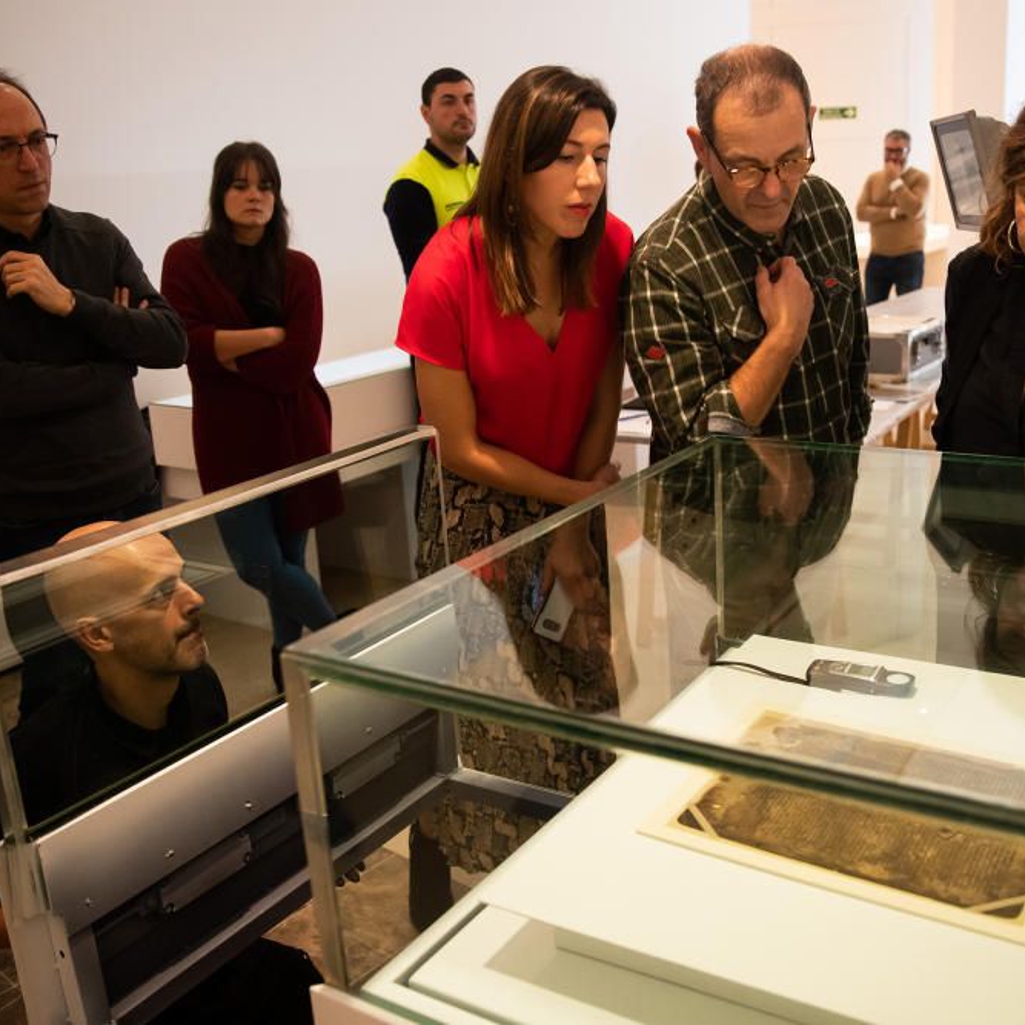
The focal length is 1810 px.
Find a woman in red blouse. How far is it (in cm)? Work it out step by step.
Position in the image: (521, 417)
Endpoints: (490, 865), (534, 72)
Span in the image = √((534 - 490)² + (865 - 72)²) = 794 px
True span ≈ 131.8 cm
Depth = focal length × true span / span in the image = 1810 × 131.8 / 794 = 300.5 cm
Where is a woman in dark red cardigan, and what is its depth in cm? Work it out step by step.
Position in the image: (255, 378)
Endpoints: (232, 143), (288, 641)
Span in the image = √((288 - 232)² + (641 - 143)²) = 501 px
True span ≈ 128.6 cm
Depth = focal length × true span / span in the image = 1810 × 128.6 / 501 = 464.6 cm
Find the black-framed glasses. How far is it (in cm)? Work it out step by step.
Position in the image: (761, 171)
Endpoints: (719, 165), (813, 165)
Span in the image = 813 - 719 = 94 px
True span ≈ 14.9 cm
Depth = focal length × true span / span in the image = 1810 × 14.9 / 94 = 286.9 cm
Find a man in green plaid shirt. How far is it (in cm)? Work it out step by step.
Position in the image: (749, 275)
Endpoints: (749, 435), (752, 45)
Span in the image = √((752 - 749)² + (435 - 45)²) = 390 px
True span ≈ 64.5 cm
Depth = focal length × true span / span in the image = 1810 × 64.5 / 390 = 299.3 cm
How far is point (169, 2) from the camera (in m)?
5.50
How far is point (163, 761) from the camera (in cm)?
231.7
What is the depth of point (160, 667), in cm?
235.7
